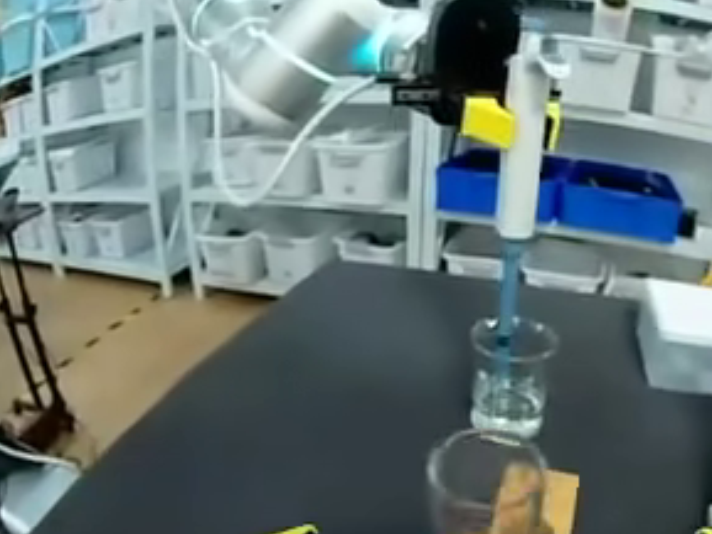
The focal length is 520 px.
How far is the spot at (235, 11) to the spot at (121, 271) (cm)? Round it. 259 centimeters.
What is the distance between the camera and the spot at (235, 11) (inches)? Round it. 22 inches.
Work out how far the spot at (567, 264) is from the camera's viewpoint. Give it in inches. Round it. 73 inches.
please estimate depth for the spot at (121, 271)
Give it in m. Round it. 2.83 meters.
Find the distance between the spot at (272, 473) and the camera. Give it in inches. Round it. 14 inches.
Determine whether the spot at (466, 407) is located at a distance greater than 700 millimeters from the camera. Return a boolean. False
